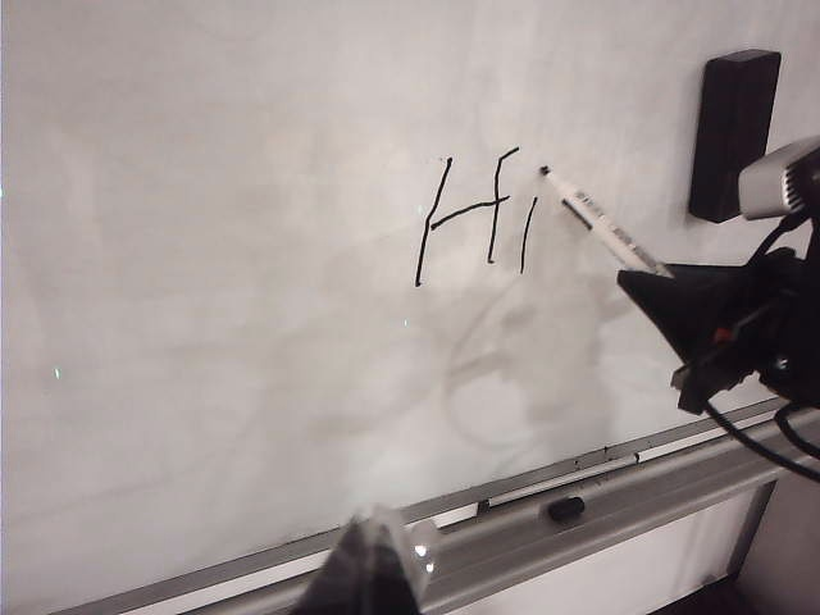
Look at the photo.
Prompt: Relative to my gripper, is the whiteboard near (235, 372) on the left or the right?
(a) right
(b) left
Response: b

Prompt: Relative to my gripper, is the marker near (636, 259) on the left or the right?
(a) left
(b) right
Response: b

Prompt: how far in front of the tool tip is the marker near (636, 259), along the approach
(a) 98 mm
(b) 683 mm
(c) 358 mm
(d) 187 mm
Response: d

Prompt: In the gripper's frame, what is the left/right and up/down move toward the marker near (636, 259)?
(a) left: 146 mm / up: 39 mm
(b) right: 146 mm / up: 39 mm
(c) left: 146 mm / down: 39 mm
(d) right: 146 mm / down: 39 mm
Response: b

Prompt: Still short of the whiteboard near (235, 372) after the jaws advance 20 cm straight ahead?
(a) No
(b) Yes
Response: a

